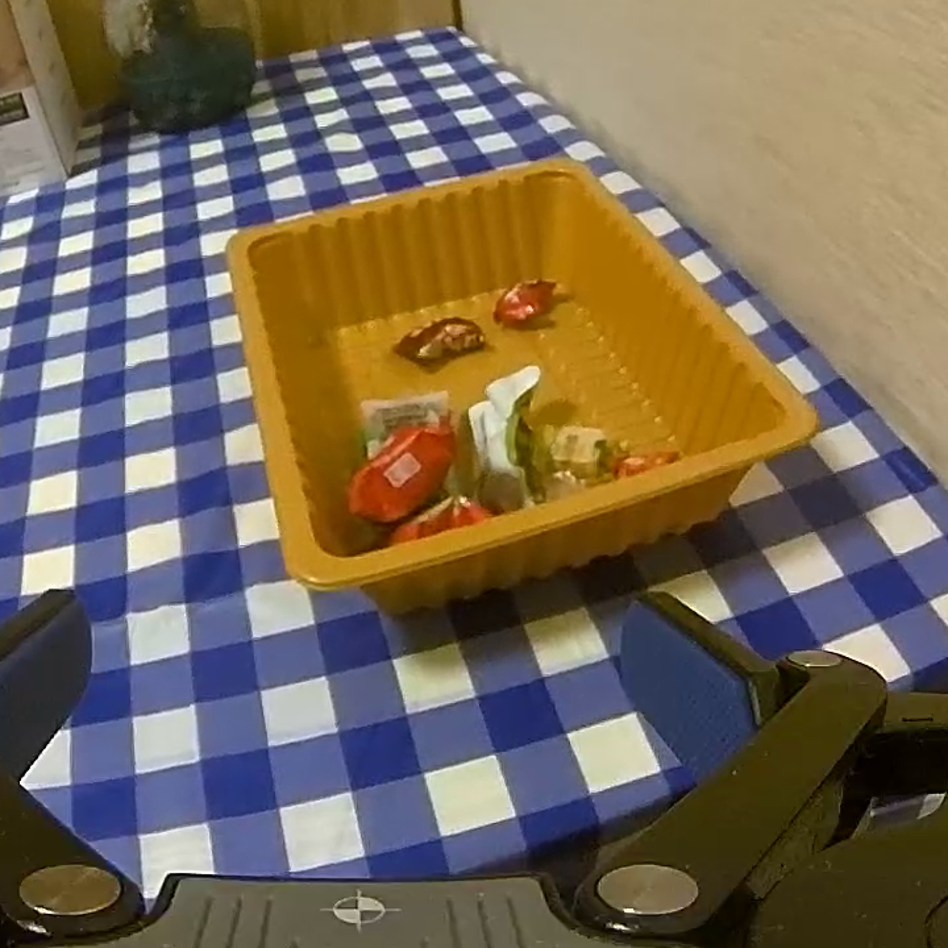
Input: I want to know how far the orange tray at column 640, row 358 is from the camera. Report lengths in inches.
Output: ~19.6 inches
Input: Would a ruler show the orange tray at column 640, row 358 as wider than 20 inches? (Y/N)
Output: N
